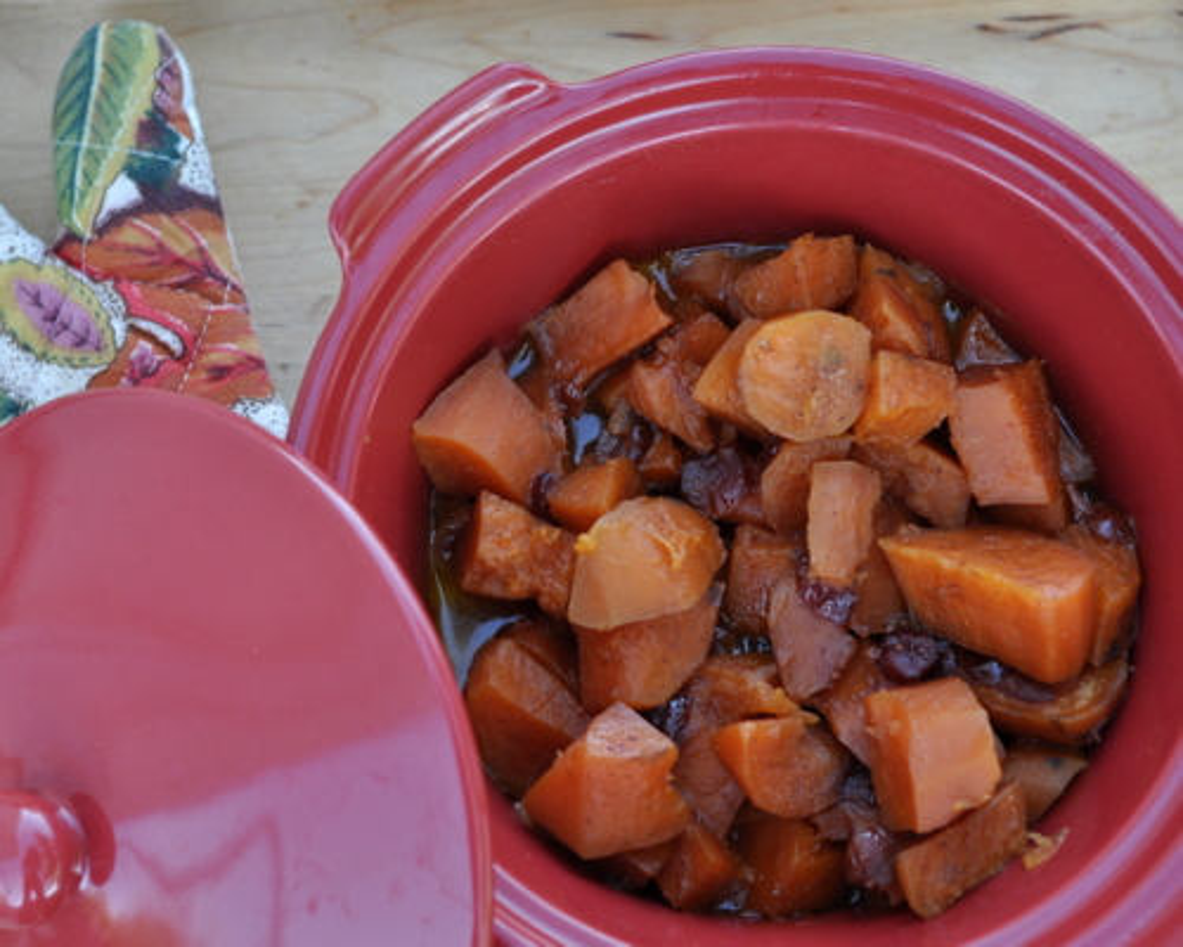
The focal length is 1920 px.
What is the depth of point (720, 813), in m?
0.45
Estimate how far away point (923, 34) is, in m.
0.52
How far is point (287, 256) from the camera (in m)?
0.52
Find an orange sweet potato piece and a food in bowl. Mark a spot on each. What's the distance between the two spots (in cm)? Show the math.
Orange sweet potato piece: pixel (1002, 595), depth ≈ 42.3 cm
Food in bowl: pixel (774, 576), depth ≈ 44.9 cm
Difference across the image ≈ 4.8 cm
Depth difference = 44.9 − 42.3 = 2.6 cm
Straight-line distance = √(difference across the image² + depth difference²) = √(4.8² + 2.6²) = 5.5 cm
